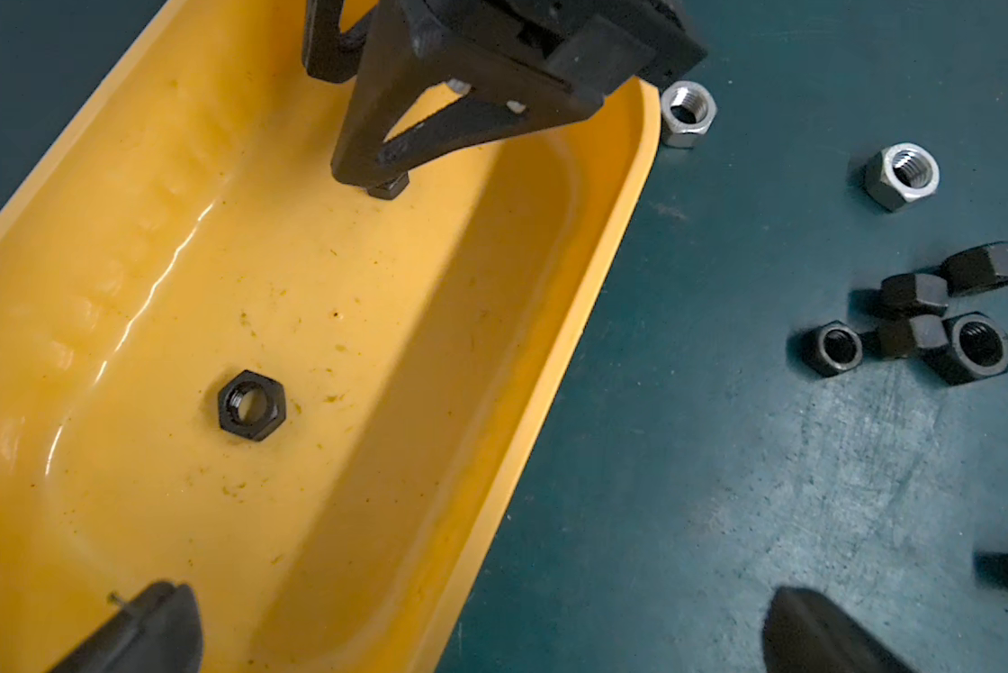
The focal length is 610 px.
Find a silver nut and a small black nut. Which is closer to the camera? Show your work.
Silver nut: pixel (902, 174), depth ≈ 26.0 cm
Small black nut: pixel (974, 358), depth ≈ 23.5 cm
Comparison: 23.5 < 26.0
Closer to the camera: small black nut
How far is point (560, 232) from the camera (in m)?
0.243
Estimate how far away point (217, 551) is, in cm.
20.6
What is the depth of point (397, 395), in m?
0.224
